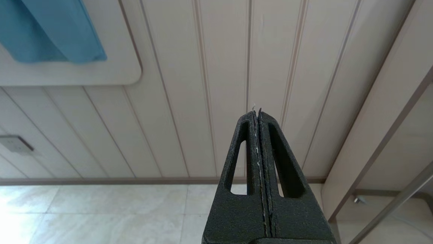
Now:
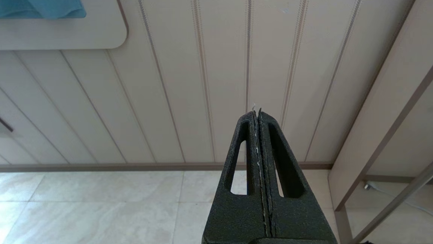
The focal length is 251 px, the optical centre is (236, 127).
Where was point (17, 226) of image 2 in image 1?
[36, 236]
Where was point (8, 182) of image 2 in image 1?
[26, 195]
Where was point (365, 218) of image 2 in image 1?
[354, 230]
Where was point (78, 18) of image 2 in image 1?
[100, 61]
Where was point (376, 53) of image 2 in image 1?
[360, 88]
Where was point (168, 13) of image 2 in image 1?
[178, 56]
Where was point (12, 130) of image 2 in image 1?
[32, 150]
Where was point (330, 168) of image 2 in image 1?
[323, 182]
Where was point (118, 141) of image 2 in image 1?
[129, 158]
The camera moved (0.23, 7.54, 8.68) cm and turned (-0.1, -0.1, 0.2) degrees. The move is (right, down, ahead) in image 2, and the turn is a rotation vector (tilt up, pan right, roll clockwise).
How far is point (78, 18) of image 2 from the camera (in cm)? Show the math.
Match in image 1: (100, 61)
Lens distortion: small
Corrected for the turn = (100, 61) rotated by (0.1, 0.1, -0.2) degrees = (100, 61)
Shift in y = 61 − 18 = 43 px
Pixels from centre = 61 − 127 = -66 px
Depth = (focal length × move down − pixels from centre × move ahead) ÷ shift = (251 × 7.54 − (-66) × 8.68) ÷ 43 = (1892.54 − (-572.88)) ÷ 43 = 2465.42 ÷ 43 = 57.3 cm
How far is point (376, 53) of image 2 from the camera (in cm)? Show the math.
Match in image 1: (360, 88)
Lens distortion: small
Corrected for the turn = (360, 88) rotated by (0.1, 0.1, -0.2) degrees = (360, 87)
Shift in y = 87 − 53 = 34 px
Pixels from centre = 87 − 127 = -40 px
Depth = (focal length × move down − pixels from centre × move ahead) ÷ shift = (251 × 7.54 − (-40) × 8.68) ÷ 34 = (1892.54 − (-347.2)) ÷ 34 = 2239.74 ÷ 34 = 65.9 cm
